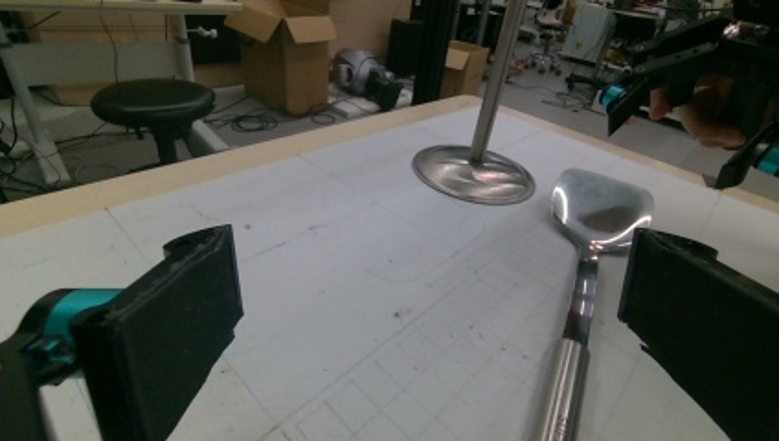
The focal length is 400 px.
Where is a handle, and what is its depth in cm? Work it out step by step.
Position in the image: (559, 418)
Endpoints: (549, 389), (581, 397)
Size in the image = √((581 − 549)² + (397 − 389)²) = 33 px
True size ≈ 1.8 cm
Distance from the camera = focal length × true size ÷ size in the image = 400 × 1.8 ÷ 33 = 21.8 cm
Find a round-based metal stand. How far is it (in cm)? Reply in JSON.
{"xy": [474, 175], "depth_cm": 46.8}
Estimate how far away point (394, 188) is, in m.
0.435
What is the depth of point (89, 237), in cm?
30.9
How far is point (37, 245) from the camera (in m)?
0.296
